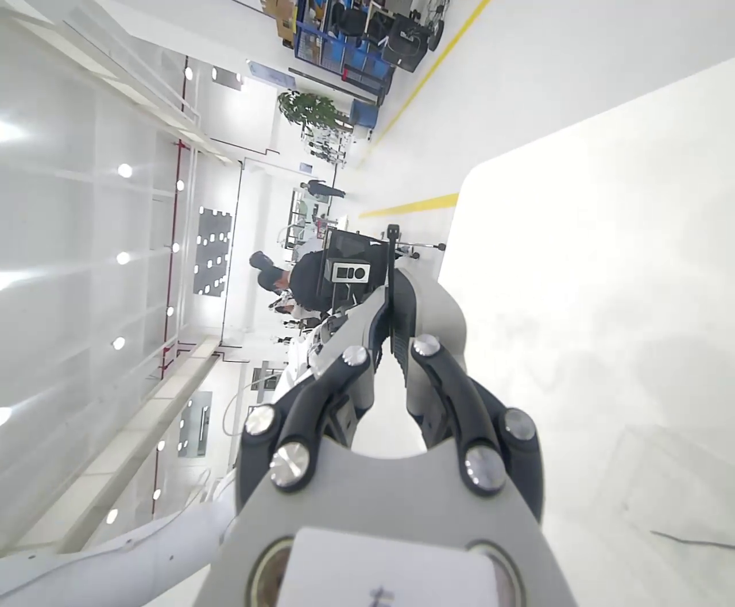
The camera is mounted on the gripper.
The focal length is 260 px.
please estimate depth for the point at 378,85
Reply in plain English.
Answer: 14.1ft or so.
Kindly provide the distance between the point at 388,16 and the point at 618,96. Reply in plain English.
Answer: They're about 10.2ft apart.
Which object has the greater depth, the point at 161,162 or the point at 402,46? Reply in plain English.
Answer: The point at 161,162 is the more distant one.
